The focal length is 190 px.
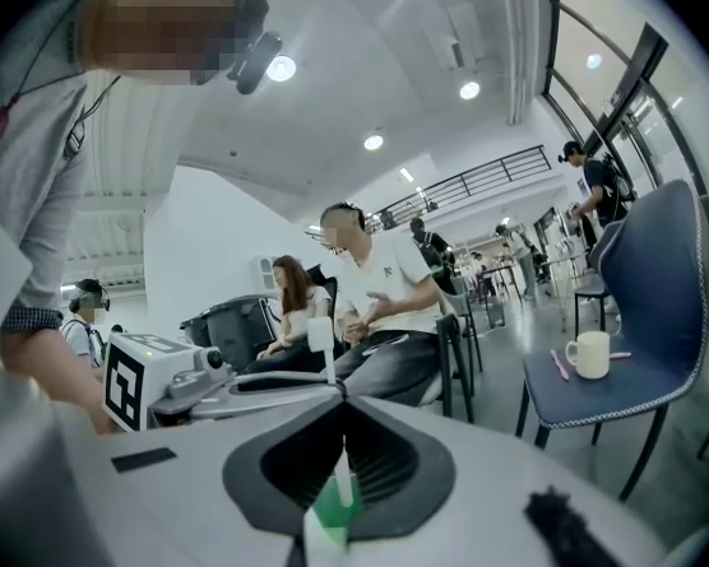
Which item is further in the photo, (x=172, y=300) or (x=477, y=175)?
(x=477, y=175)

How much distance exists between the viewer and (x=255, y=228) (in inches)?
127.23

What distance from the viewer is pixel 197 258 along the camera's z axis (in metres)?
2.224

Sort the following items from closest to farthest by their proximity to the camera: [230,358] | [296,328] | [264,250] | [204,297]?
[296,328]
[230,358]
[204,297]
[264,250]

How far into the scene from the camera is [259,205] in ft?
11.244

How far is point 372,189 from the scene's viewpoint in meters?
6.790

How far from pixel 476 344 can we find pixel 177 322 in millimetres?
3100

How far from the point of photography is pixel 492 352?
60.76 inches

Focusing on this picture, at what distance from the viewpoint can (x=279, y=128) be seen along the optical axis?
4254 millimetres

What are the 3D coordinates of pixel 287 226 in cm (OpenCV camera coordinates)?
(-141.0, -123.5, 390.1)

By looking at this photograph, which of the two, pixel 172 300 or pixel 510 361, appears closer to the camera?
pixel 510 361

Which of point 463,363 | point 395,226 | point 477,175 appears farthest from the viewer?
point 395,226

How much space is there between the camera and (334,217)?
0.835m

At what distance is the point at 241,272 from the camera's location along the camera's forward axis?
2800 mm

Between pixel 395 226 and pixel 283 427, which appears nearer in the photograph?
pixel 283 427

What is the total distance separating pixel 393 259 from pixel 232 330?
4.609ft

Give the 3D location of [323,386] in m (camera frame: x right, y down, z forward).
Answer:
(-0.025, 0.084, 0.142)

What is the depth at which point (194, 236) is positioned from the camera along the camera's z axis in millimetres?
2259

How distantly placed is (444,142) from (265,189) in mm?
6228

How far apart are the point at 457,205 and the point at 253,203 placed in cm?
508.3

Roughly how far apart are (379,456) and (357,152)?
726.7cm

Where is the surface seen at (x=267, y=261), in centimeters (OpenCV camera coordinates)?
(-145.5, -37.9, 304.2)

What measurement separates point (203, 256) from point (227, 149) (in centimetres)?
409.1
